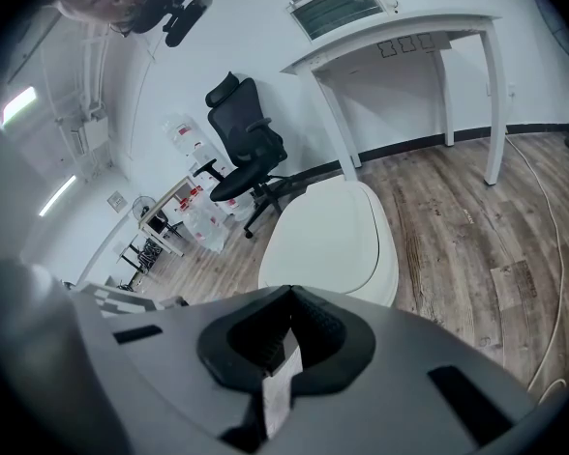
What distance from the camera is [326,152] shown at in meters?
1.078

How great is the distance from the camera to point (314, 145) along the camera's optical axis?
3.510 ft

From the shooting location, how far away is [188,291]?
1186 millimetres

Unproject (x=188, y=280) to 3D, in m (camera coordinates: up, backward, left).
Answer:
(-0.549, -1.316, 0.977)

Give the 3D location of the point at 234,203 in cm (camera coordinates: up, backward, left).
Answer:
(23.2, -137.8, 48.8)

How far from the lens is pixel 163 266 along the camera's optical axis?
7.233 feet

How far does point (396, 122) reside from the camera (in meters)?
0.694

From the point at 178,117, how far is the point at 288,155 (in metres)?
1.264

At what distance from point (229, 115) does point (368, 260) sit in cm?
133.6

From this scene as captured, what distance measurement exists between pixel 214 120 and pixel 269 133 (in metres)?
0.688

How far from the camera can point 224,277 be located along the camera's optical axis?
1.015m

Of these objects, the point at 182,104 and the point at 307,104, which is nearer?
the point at 307,104

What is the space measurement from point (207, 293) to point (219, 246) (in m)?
0.459

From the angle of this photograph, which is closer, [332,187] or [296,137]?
[332,187]

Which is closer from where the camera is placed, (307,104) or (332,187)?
(332,187)

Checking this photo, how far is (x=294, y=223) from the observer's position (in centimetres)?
29.5

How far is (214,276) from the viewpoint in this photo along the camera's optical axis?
1.103m

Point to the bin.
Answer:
(328, 240)
